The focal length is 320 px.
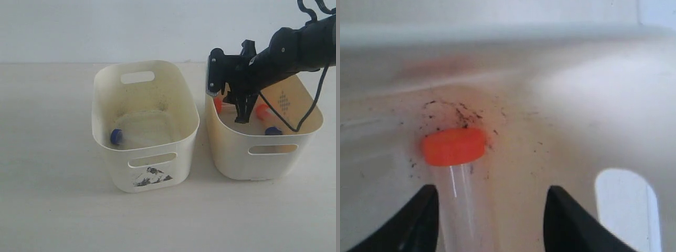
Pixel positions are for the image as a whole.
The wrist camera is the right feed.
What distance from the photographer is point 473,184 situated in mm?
202

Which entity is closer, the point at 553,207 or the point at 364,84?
the point at 553,207

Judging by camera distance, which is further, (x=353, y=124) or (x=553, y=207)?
(x=353, y=124)

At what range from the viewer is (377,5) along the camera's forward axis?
0.17m

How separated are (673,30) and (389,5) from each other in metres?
0.26

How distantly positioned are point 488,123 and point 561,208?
0.307 ft

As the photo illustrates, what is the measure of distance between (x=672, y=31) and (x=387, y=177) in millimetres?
285

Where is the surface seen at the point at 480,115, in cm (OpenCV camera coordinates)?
(-1.6, -0.6, 18.6)

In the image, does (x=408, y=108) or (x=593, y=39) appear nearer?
(x=408, y=108)

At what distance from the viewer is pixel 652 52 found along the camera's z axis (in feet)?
1.05

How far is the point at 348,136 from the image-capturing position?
15.8cm

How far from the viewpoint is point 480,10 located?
206mm

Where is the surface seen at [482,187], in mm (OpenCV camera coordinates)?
(-16, 39, 204)

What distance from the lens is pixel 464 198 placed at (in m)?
0.20

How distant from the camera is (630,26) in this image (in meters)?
0.31

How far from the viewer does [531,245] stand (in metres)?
0.18

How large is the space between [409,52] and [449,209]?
0.09 m
